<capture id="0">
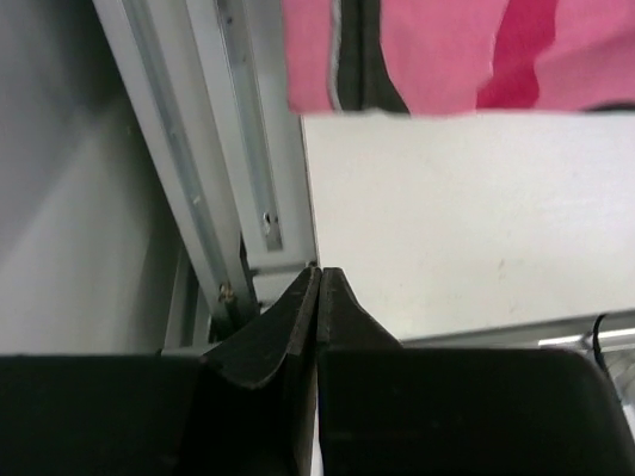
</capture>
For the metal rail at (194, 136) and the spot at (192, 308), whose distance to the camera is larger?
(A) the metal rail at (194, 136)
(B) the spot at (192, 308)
B
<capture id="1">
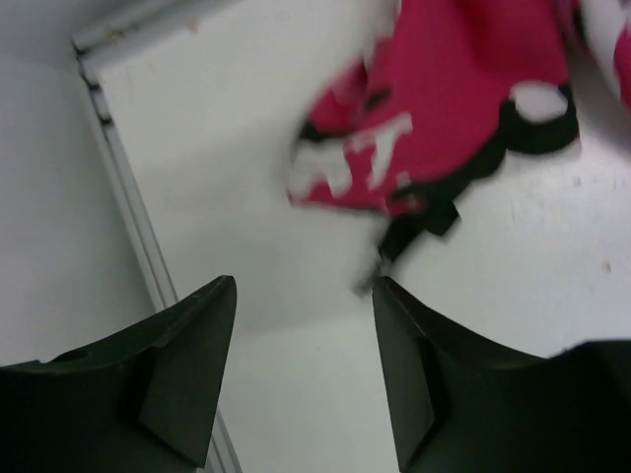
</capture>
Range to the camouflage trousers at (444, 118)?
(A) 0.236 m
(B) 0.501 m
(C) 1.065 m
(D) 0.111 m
A
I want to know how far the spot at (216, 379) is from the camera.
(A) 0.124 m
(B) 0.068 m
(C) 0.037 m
A
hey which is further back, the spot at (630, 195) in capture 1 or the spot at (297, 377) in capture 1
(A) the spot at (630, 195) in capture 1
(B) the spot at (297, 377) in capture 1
B
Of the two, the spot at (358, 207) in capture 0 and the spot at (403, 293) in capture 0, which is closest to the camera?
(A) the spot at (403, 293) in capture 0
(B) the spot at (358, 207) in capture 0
B
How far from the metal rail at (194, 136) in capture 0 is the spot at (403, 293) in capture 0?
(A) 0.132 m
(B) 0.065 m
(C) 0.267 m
A
